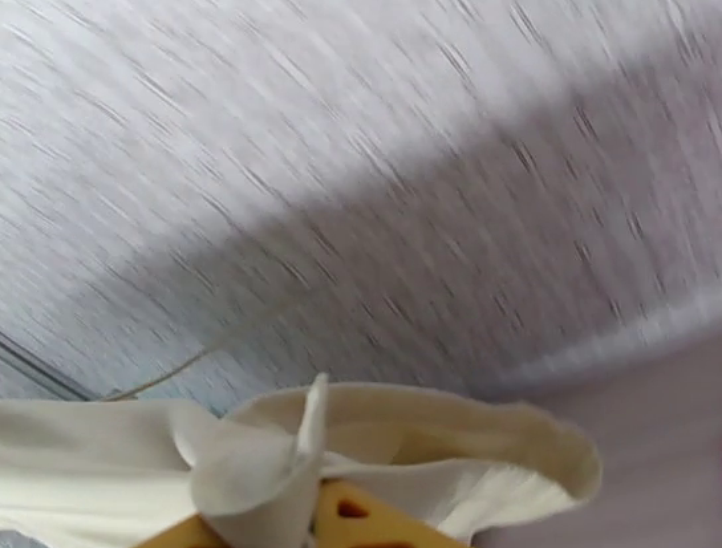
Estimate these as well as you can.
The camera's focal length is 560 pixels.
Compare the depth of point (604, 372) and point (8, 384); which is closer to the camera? Point (604, 372).
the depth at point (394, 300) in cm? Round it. 54 centimeters.
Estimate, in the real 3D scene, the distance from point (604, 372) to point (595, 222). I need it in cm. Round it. 19 centimeters.
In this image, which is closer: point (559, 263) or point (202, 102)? Point (202, 102).
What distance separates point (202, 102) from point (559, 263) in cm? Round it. 32 centimeters.
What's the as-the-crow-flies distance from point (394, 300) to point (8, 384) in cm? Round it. 67 centimeters.
